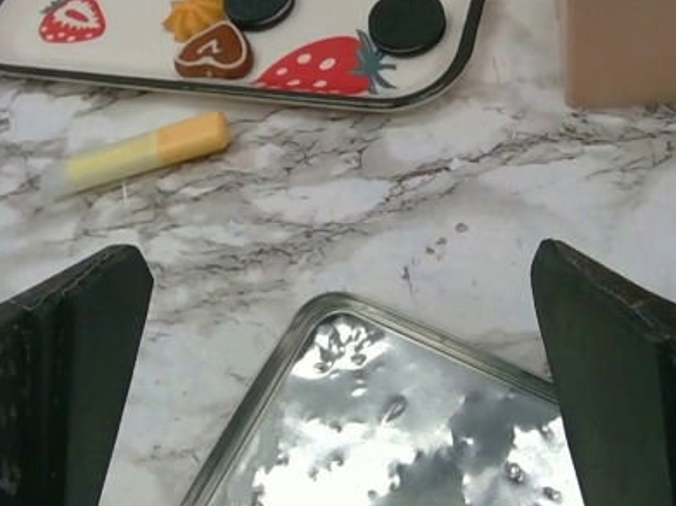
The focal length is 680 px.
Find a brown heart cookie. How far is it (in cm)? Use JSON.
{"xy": [218, 54], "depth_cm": 41.6}
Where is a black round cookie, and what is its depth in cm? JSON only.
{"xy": [410, 16], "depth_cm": 39.5}
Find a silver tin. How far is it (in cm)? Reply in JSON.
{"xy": [386, 451], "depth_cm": 28.6}
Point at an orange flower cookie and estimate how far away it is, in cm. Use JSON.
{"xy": [199, 11], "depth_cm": 44.2}
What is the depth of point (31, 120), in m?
0.45
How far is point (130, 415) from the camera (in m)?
0.32
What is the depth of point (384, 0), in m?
0.41
